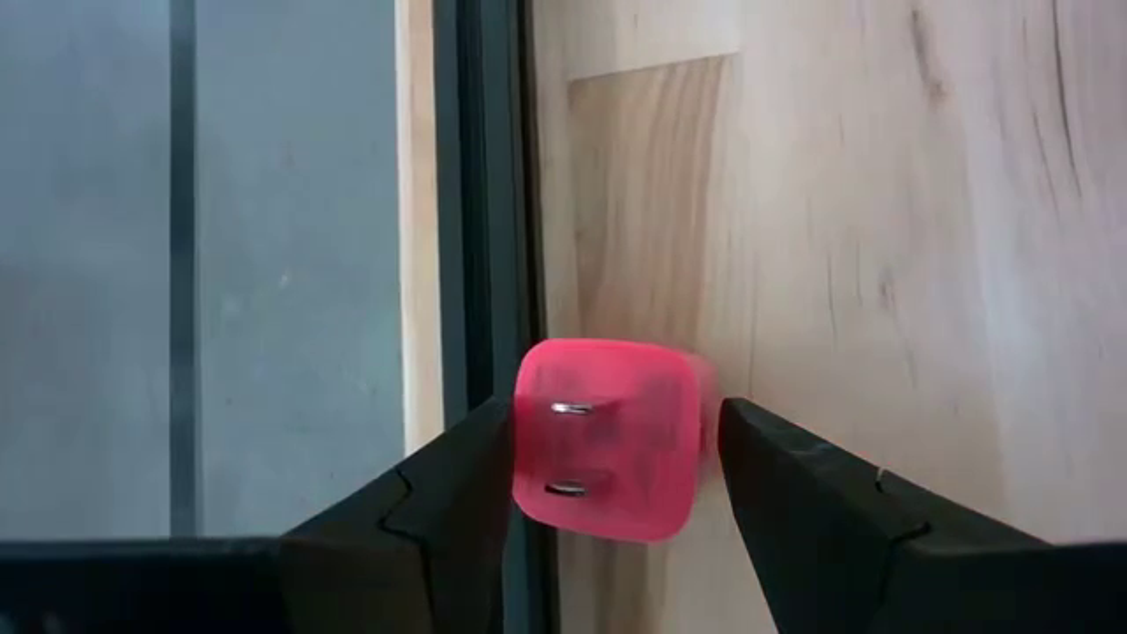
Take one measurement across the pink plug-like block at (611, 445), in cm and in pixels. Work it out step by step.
True size: about 3.2 cm
Endpoints: (603, 537), (622, 341)
Size in the image = sqrt((622 - 603)^2 + (537 - 341)^2) = 197 px
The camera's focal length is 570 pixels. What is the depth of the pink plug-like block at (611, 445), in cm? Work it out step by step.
Distance from the camera = focal length * true size / size in the image = 570 * 3.2 / 197 = 9.3 cm
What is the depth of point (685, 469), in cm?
9.0
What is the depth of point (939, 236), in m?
0.112
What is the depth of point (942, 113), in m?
0.113
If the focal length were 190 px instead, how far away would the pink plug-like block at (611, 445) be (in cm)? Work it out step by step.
Distance from the camera = focal length * true size / size in the image = 190 * 3.2 / 197 = 3.1 cm
